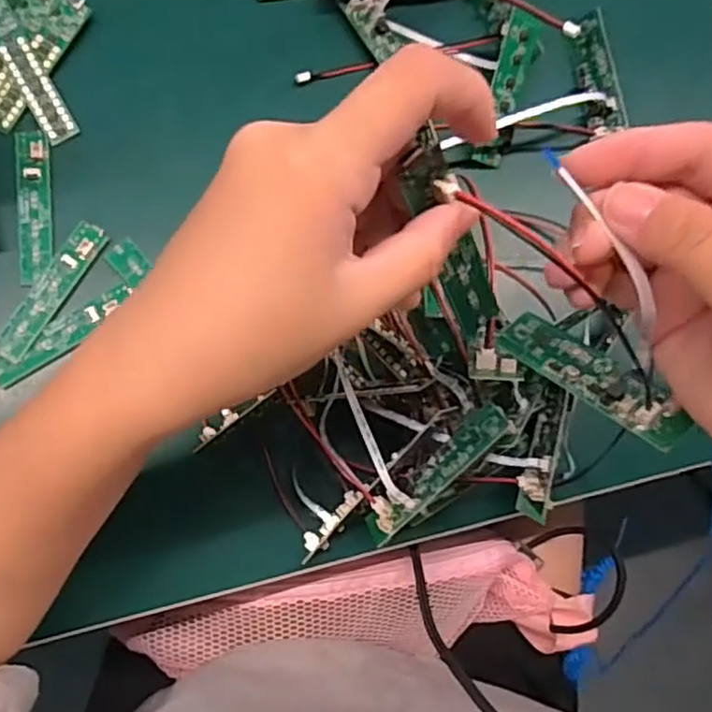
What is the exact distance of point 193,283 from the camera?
193 mm

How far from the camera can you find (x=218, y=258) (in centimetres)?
18.8

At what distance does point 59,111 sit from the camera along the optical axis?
0.361 m

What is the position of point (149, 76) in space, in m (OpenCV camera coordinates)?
(-0.118, -0.157, 0.382)

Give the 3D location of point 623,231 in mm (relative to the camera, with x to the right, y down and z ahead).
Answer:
(78, -36, 212)

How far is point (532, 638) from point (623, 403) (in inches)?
10.60

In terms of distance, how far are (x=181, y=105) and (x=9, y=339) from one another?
6.42 inches

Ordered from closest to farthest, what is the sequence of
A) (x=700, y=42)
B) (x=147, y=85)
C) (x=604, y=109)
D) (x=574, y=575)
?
1. (x=147, y=85)
2. (x=604, y=109)
3. (x=700, y=42)
4. (x=574, y=575)

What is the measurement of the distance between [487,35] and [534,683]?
42.5 cm

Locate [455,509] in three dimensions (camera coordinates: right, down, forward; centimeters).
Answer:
(5.4, 8.6, 37.2)

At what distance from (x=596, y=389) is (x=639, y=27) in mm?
295

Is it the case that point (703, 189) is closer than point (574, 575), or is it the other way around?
point (703, 189)

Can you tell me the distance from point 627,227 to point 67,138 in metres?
0.293

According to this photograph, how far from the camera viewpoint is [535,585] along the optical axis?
0.469 metres

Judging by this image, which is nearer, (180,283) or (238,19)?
(180,283)

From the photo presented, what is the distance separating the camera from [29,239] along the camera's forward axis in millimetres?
347

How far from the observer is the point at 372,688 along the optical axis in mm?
344

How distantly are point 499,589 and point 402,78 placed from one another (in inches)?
14.85

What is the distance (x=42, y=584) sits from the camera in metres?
0.252

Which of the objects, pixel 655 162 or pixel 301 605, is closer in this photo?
pixel 655 162

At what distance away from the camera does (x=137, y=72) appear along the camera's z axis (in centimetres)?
38.0

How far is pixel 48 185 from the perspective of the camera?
35.4 cm

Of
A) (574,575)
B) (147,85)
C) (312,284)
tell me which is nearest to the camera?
(312,284)
